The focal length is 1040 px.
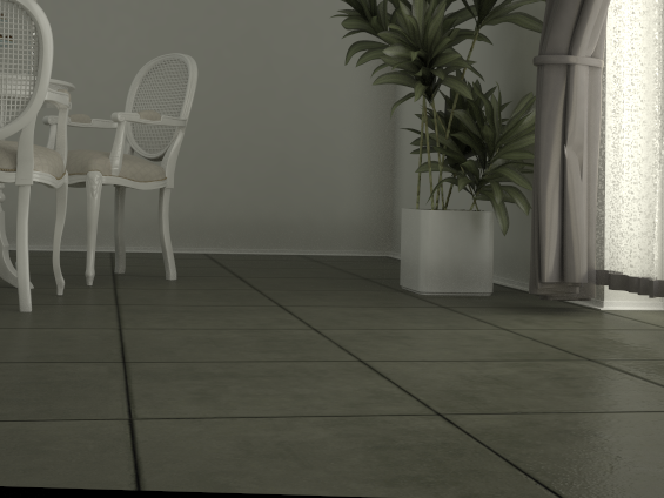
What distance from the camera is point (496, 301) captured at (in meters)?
4.23

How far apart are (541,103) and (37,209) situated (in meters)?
3.75

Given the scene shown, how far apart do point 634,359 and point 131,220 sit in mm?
4344

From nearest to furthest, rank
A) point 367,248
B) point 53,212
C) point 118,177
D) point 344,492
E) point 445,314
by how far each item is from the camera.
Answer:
1. point 344,492
2. point 445,314
3. point 118,177
4. point 53,212
5. point 367,248

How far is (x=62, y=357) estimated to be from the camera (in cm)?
256

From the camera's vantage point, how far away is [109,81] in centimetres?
651

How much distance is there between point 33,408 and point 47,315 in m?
1.41

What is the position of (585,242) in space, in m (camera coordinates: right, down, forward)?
(0.92, -0.03, 3.80)

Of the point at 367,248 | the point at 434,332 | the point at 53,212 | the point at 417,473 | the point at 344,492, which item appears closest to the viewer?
the point at 344,492

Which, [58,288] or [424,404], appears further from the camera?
[58,288]

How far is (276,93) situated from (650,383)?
4.61 m

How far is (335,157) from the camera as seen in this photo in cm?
686

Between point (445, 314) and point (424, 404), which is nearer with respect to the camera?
point (424, 404)

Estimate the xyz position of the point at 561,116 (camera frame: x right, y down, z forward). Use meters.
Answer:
(0.84, -0.48, 3.78)

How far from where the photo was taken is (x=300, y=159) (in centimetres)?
681

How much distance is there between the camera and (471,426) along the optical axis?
1952mm

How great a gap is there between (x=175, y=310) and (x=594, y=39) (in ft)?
5.86

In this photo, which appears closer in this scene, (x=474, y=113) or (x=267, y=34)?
(x=474, y=113)

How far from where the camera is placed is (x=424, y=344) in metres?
2.97

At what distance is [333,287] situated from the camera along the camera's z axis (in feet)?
15.2

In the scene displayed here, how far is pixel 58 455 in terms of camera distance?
1.66m

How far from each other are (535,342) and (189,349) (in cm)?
102

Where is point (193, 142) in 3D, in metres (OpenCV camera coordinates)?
(-0.89, -0.68, 6.65)
